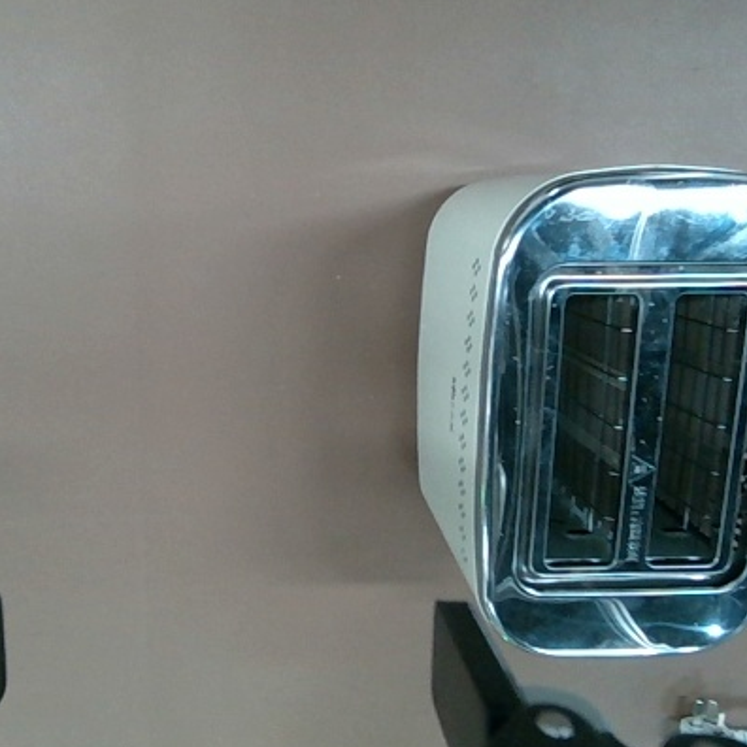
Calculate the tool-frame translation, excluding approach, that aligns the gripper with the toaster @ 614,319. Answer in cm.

Go 18 centimetres to the right and 5 centimetres up.

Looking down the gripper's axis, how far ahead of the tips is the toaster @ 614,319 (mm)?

About 201 millimetres.

